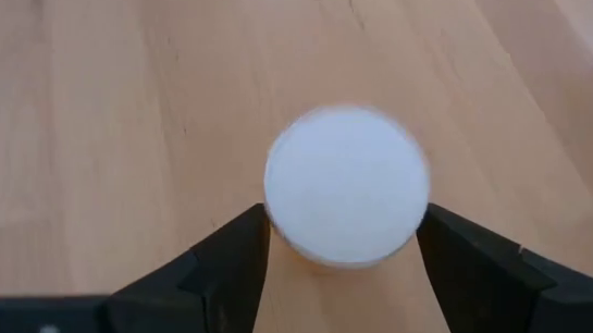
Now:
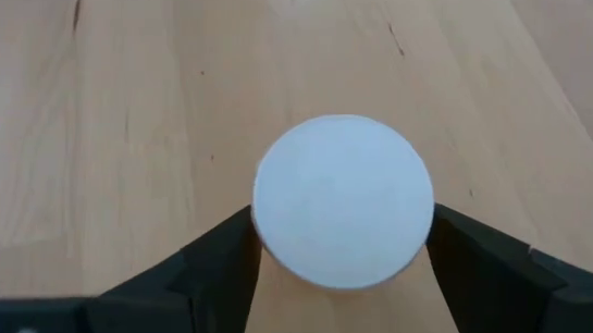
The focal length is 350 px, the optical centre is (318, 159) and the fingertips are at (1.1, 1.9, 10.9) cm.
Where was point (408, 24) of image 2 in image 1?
[371, 7]
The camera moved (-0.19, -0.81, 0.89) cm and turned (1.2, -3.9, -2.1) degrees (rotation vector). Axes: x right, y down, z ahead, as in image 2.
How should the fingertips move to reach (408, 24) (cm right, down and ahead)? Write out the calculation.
Same point in image 1: (371, 7)
Lens distortion: small
With the camera's turn undone = (371, 7) rotated by (-1.2, 3.9, 2.1) degrees = (401, 16)
Disparity in y = 16 - 24 = -8 px, too small to triangulate
Depth by eye ≈ 19.5 cm
Right of the camera = (x - centre x) * depth / focal length = (408 - 318) * 19.5 / 350 = 5.0 cm
Down from the camera = (y - centre y) * depth / focal length = (24 - 159) * 19.5 / 350 = -7.5 cm
From the fingertips = (right, down, depth) - fingertips = (5.0, -7.5, 19.5) - (1.1, 1.9, 10.9) = (3.9, -9.4, 8.6) cm
Between the fingers? no
